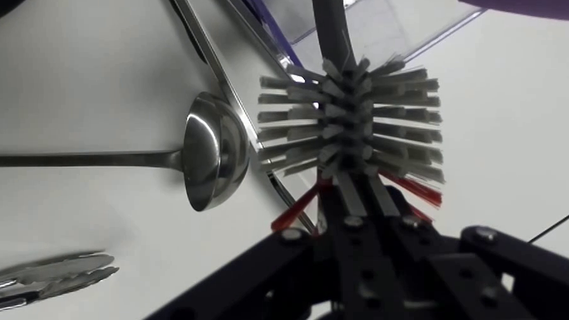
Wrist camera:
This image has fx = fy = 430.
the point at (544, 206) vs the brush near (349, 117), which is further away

point at (544, 206)

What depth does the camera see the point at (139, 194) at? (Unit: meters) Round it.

0.37

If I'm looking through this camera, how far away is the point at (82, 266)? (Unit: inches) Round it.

15

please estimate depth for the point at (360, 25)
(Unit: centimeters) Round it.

35

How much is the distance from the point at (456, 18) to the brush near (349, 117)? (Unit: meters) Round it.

0.24

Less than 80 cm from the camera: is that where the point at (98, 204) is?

yep

